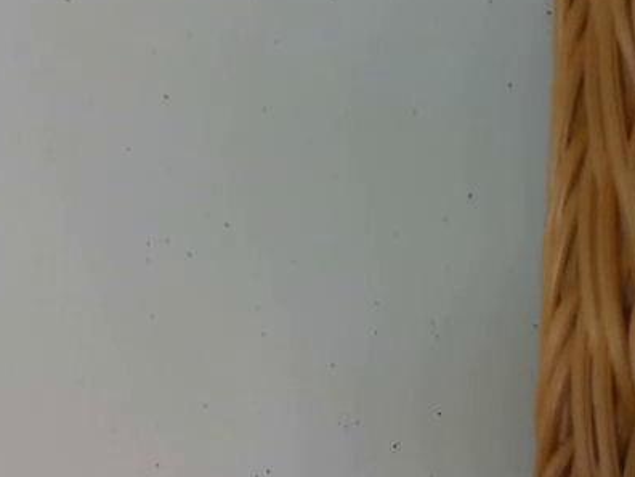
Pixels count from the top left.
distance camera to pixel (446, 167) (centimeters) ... 24.0
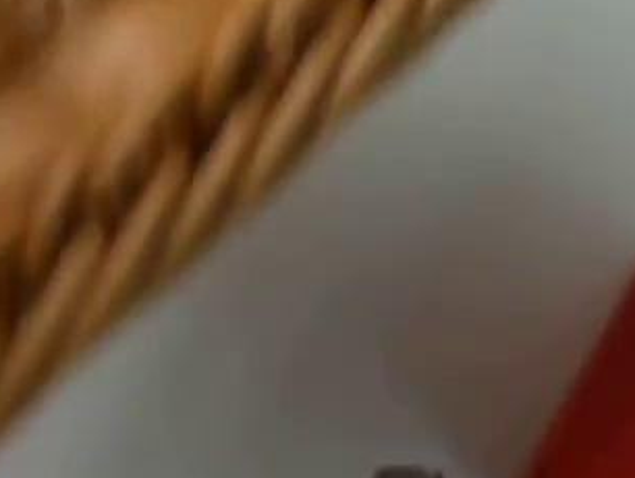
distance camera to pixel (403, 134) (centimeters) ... 23.0
